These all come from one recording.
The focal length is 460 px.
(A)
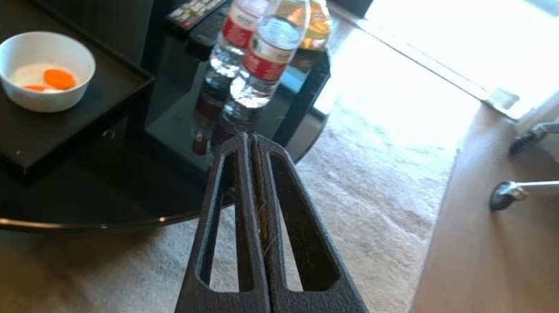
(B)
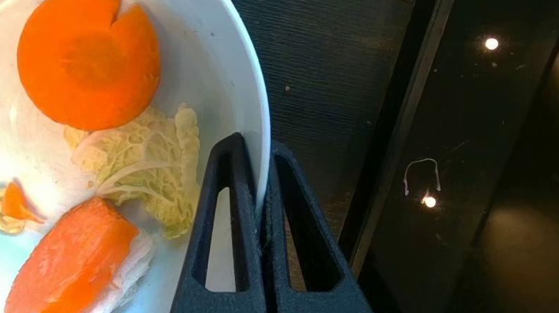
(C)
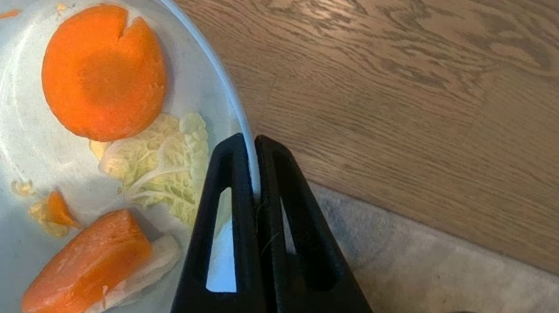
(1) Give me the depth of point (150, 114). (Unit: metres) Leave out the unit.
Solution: 0.14
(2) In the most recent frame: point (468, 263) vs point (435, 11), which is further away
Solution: point (468, 263)
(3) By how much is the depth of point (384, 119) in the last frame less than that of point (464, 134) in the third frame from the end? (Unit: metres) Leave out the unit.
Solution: 1.02
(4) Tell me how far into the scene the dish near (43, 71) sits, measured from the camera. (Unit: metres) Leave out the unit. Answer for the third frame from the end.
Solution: 0.58
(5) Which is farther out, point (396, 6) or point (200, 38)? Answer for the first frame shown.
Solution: point (396, 6)
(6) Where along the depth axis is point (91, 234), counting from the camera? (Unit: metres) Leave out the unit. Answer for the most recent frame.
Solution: 0.14
